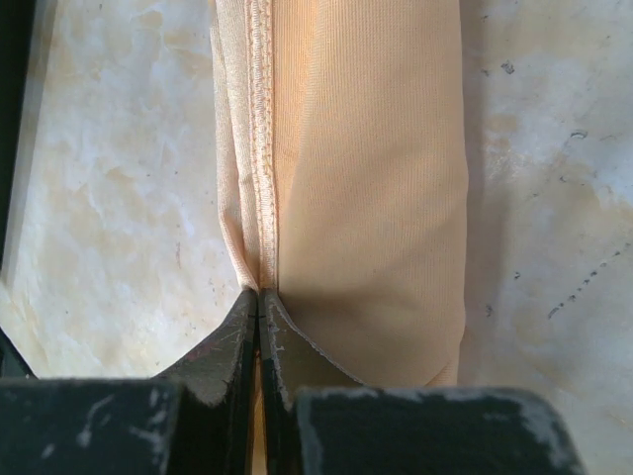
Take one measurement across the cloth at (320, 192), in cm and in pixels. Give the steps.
Real size ≈ 8.0 cm
Opposite edges: (218, 197), (467, 187)
Size in the image = √((467 - 218)² + (197 - 187)²) = 249 px
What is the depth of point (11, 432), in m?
0.031
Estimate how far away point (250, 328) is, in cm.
10.8
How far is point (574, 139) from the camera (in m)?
0.096
